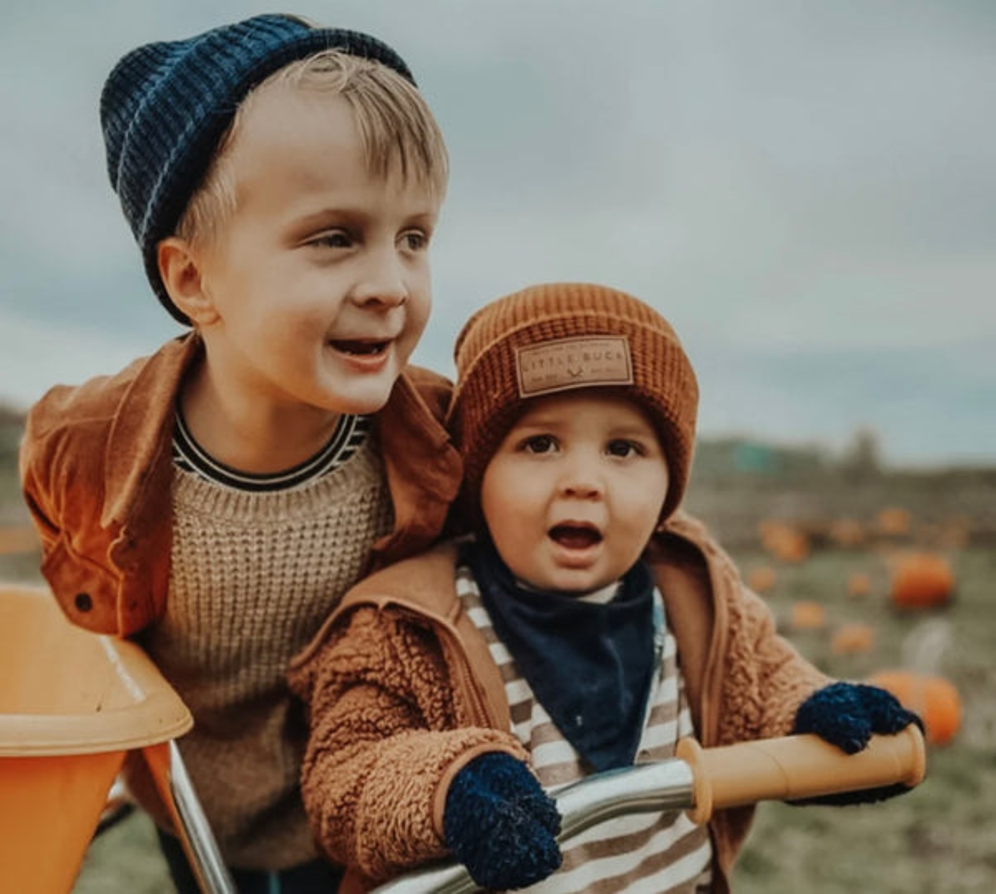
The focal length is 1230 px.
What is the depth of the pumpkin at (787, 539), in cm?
685.5
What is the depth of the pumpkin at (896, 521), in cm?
760.5
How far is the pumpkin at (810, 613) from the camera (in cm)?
509.8
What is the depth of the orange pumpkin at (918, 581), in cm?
557.4
